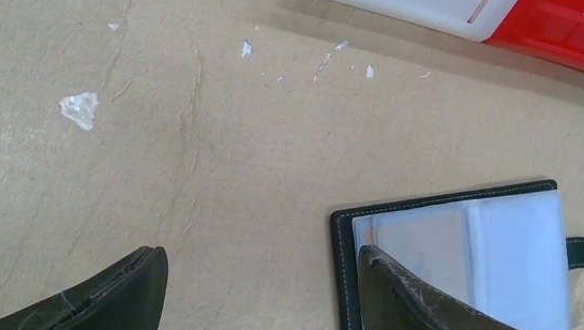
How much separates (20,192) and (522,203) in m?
0.270

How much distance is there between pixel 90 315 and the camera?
86 mm

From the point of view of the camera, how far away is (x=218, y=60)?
231 millimetres

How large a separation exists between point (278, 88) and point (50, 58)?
108 mm

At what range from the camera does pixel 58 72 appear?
207mm

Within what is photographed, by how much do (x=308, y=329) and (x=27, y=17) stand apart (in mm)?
203

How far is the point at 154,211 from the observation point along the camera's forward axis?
0.718 feet

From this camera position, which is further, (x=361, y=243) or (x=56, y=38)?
(x=361, y=243)

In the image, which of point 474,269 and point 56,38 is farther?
point 474,269

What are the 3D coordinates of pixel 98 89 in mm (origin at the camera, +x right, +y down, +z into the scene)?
(-90, -35, 212)

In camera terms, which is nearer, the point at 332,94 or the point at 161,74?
the point at 161,74

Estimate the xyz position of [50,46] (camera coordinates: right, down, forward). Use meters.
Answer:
(-0.109, -0.053, 0.206)

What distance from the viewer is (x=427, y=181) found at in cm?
27.0

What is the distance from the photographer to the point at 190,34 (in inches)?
8.94

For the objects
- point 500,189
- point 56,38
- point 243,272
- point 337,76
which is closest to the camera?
point 56,38

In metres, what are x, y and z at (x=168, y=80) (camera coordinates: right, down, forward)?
(-0.060, -0.041, 0.223)

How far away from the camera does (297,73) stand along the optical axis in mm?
245

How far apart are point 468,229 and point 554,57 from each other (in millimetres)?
110

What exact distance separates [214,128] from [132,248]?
2.76 inches

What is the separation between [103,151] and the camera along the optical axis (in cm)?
21.2

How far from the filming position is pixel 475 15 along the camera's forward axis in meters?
0.239

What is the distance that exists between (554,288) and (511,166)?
79 millimetres

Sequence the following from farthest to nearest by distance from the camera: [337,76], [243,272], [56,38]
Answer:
[337,76] > [243,272] > [56,38]
